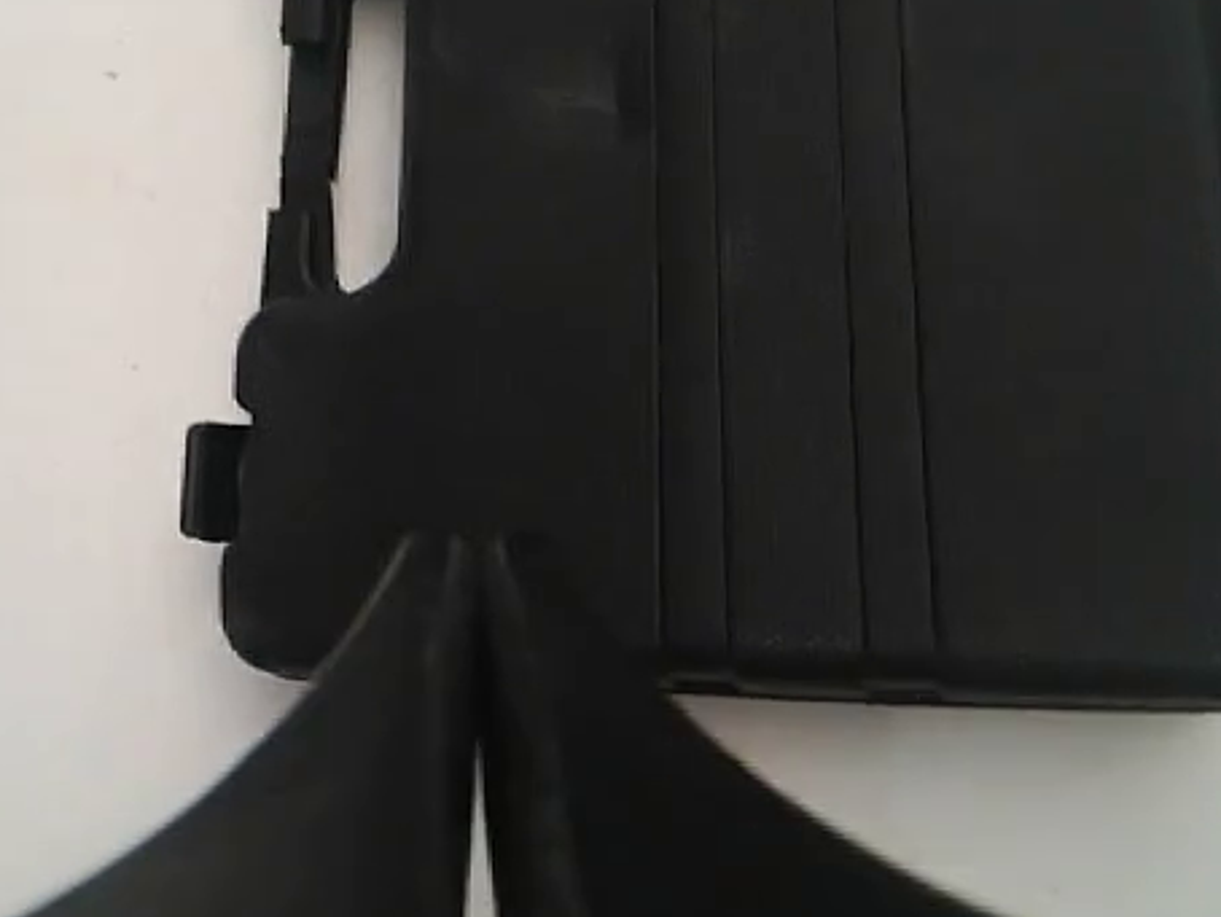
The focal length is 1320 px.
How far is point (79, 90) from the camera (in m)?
0.41
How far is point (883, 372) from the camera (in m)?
0.27
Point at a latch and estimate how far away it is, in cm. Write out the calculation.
Pixel: (211, 482)
Endpoints: (204, 541), (218, 424)
Apparent size = √((218 − 204)² + (541 − 424)²) = 118 px
True size ≈ 2.8 cm
Distance = focal length × true size / apparent size = 1320 × 2.8 / 118 = 31.3 cm
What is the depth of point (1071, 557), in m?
0.25
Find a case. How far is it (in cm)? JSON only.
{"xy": [808, 151], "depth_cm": 28.3}
